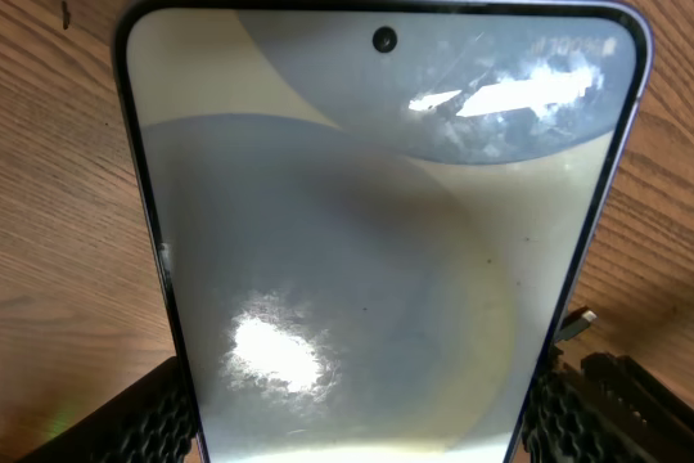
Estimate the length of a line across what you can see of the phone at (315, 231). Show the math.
Actual size ≈ 7.6 cm
Endpoints: (151, 231), (593, 231)
Size in the image = 593 − 151 = 442 px
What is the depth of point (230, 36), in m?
0.056
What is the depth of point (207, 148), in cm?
6.4
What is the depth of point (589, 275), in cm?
26.6
